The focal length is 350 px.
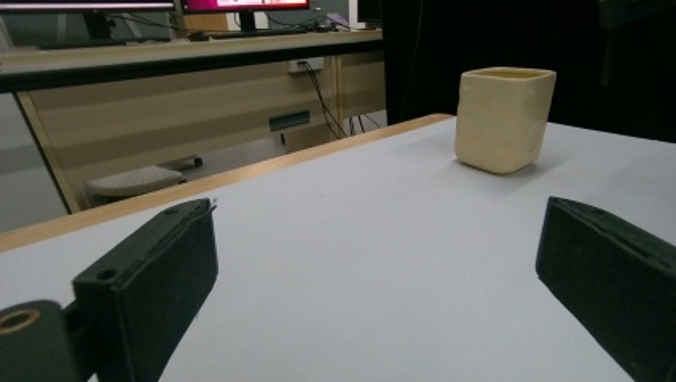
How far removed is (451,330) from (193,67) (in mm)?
1036

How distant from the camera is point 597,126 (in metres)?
0.921

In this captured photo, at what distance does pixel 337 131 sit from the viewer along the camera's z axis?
1770 millimetres

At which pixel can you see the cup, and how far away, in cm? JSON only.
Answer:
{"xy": [503, 120], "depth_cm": 37.0}

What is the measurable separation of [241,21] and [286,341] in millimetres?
1835

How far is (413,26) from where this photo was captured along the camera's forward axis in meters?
1.342

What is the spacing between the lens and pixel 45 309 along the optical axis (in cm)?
5.6

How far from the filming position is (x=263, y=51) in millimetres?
1096

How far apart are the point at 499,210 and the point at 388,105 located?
1.316 metres

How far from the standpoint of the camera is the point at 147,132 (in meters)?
1.261

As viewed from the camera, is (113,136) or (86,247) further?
(113,136)

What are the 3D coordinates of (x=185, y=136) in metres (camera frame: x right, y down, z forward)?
(-0.598, -0.215, 1.348)

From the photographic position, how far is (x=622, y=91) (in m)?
0.847

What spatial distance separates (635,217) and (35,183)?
4.859 ft

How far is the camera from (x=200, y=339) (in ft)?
0.684

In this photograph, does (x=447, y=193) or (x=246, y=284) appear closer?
(x=246, y=284)

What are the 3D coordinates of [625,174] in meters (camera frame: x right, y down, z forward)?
(0.326, -0.019, 0.390)

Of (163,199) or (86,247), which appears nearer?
(86,247)
